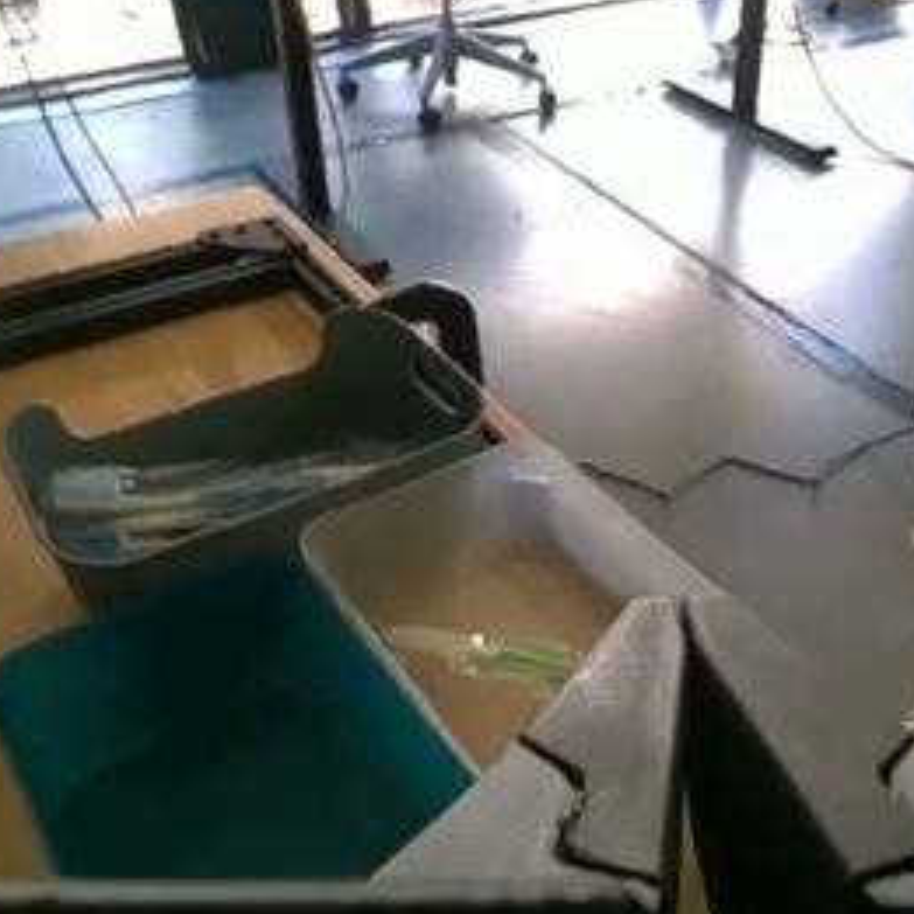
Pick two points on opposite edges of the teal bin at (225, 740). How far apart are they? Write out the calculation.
Actual span ≈ 15.2 cm
Edges: (41, 829), (396, 672)
Span in pixels = sqrt((396 - 41)^2 + (829 - 672)^2) = 388 px
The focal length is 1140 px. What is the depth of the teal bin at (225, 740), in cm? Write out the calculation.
Depth = focal length * actual span / span in pixels = 1140 * 15.2 / 388 = 44.7 cm
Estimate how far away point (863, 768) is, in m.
0.070
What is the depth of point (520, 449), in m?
0.534
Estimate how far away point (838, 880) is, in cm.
6.2
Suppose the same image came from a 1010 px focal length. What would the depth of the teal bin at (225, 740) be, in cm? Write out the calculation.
Depth = focal length * actual span / span in pixels = 1010 * 15.2 / 388 = 39.6 cm
